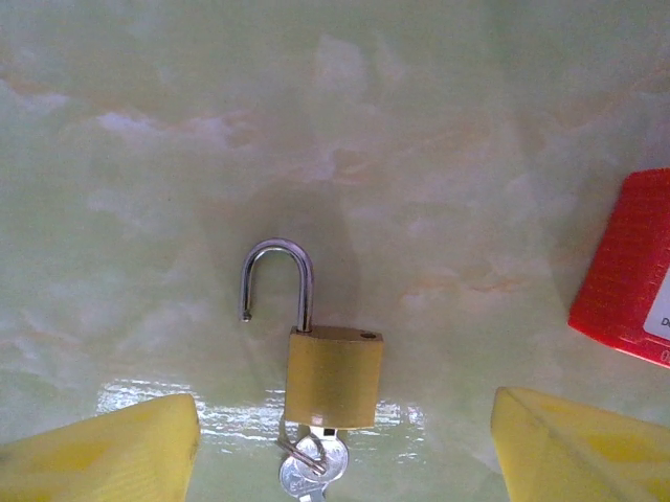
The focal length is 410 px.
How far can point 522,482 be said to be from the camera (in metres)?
0.081

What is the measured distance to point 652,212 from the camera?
0.097 m

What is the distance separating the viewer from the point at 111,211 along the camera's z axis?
11.0 centimetres

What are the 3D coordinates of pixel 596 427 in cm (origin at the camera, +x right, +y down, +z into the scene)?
(4.6, 3.1, 7.2)

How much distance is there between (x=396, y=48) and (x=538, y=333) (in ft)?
0.287

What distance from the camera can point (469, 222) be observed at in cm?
11.1

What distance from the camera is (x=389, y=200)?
0.362ft

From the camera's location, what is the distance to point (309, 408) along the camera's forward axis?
0.106 m

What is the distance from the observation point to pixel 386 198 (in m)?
0.110

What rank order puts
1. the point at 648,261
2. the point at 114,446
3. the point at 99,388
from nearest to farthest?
the point at 114,446 < the point at 648,261 < the point at 99,388

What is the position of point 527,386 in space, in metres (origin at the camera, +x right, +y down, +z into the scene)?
(0.054, 0.039, 0.116)

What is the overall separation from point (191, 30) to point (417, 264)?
0.086 metres

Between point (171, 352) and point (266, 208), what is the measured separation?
0.049m

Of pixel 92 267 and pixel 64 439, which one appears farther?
pixel 92 267

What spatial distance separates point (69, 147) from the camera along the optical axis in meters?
0.108

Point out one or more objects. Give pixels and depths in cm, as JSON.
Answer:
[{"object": "desk", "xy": [470, 157], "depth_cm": 10.9}, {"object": "brass padlock", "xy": [333, 373], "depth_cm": 10.5}]

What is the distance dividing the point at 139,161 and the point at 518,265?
10.7 cm

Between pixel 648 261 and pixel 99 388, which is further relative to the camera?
pixel 99 388
